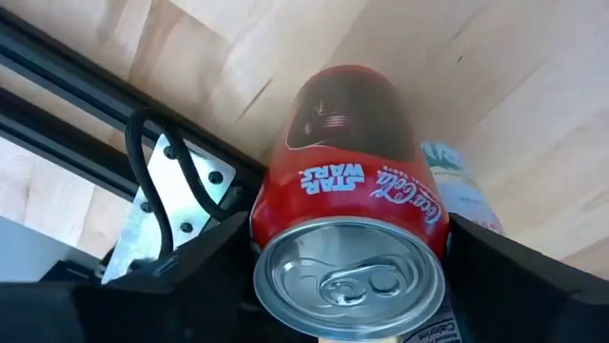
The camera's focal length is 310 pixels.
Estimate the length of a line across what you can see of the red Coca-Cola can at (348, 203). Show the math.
Actual span ≈ 5.5 cm
Opposite edges: (254, 203), (442, 203)
Apparent span = 442 - 254 = 188 px
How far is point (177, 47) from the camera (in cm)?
18.0
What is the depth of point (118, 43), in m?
0.182
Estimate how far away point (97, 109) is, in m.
0.193
